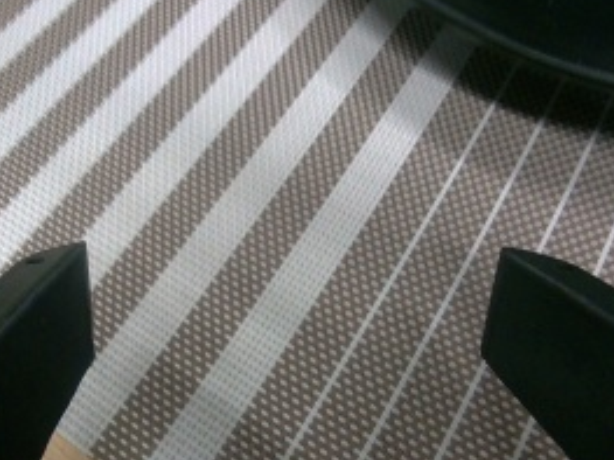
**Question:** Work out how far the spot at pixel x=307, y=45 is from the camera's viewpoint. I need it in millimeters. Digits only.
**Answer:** 150

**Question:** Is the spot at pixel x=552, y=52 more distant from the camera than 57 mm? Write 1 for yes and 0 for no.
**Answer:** 1

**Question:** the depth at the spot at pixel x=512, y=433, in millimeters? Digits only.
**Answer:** 108

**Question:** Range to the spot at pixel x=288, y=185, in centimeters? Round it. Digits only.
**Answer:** 13

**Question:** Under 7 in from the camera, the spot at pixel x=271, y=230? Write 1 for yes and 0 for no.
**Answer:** 1

